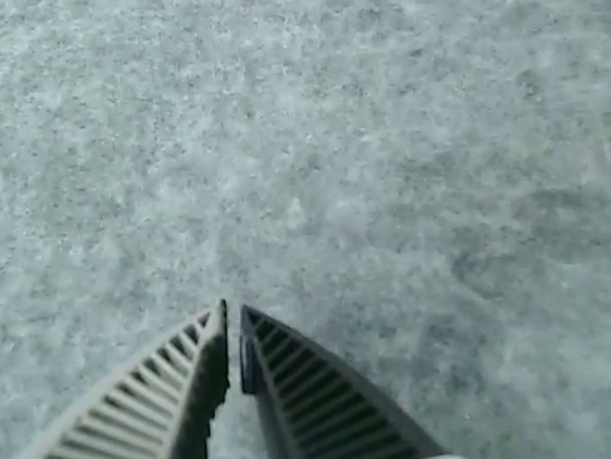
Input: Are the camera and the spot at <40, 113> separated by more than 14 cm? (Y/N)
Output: Y
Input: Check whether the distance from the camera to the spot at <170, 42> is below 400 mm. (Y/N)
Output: Y
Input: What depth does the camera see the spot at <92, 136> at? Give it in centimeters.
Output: 19.3 cm
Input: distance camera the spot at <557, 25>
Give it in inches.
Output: 8.1 in
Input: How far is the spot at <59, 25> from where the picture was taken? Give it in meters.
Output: 0.212 m
